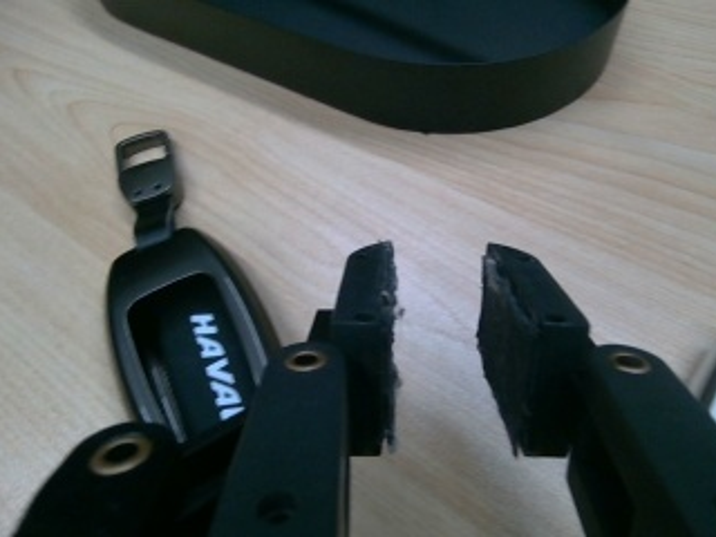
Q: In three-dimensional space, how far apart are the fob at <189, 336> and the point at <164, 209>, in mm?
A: 49 mm
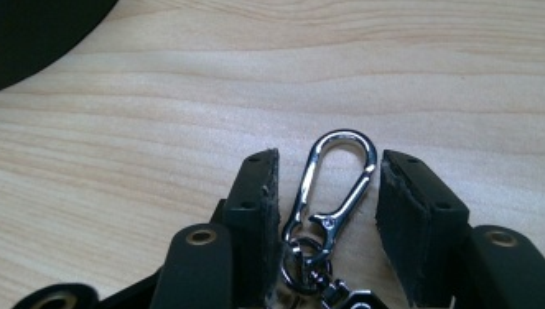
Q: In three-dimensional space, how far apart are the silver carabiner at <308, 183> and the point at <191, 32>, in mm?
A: 82 mm
